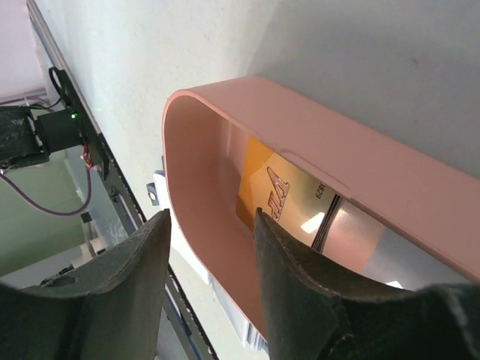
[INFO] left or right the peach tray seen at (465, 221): Right.
